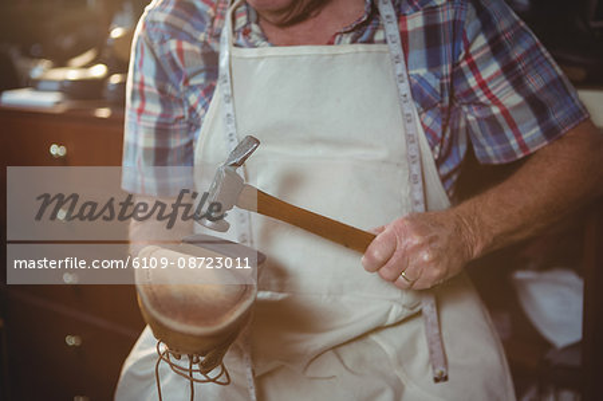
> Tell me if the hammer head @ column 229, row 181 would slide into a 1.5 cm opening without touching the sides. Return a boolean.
False
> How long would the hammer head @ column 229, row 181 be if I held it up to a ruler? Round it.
About 11 cm.
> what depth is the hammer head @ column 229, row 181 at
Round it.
About 91 cm.
